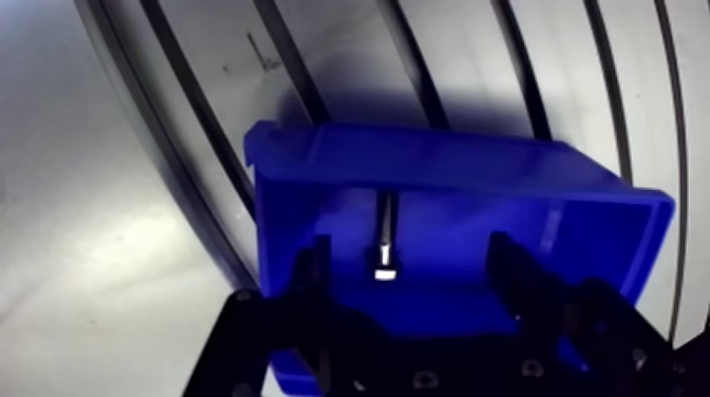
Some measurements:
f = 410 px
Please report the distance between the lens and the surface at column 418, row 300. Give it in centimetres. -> 20.8 centimetres
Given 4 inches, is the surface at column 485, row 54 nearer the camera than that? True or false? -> false
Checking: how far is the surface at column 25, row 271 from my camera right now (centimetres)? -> 21.5 centimetres
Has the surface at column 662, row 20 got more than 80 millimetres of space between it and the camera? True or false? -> true
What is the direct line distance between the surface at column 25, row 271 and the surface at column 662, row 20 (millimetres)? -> 431 millimetres
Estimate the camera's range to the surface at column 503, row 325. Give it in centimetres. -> 19.2 centimetres
